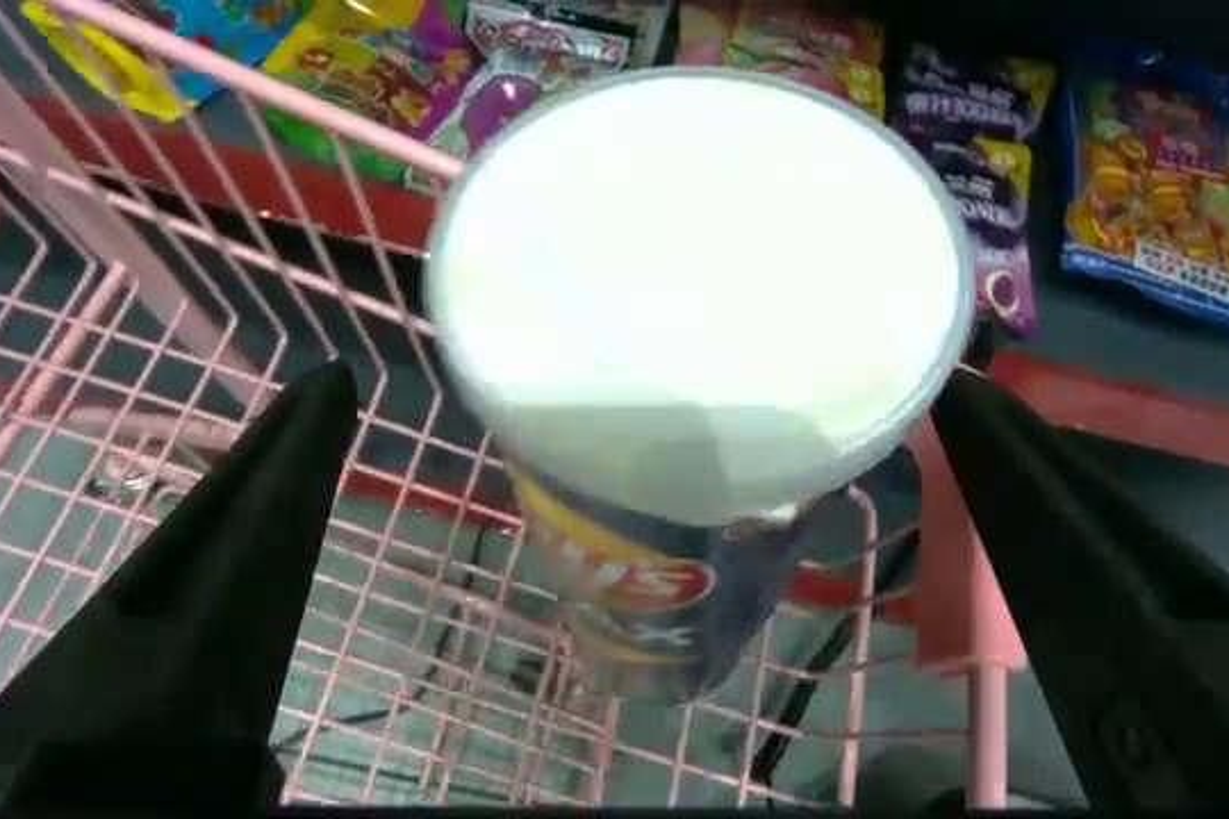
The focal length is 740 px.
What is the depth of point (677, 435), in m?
0.085
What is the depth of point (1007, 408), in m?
0.109
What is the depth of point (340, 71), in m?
0.450
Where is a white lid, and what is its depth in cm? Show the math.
Location: (702, 265)
Edge pixels: (450, 192), (937, 386)
Size in the image = sqrt((937 - 450)^2 + (386 - 192)^2) = 524 px
Real size: about 6.6 cm
Depth = focal length * real size / size in the image = 740 * 6.6 / 524 = 9.3 cm
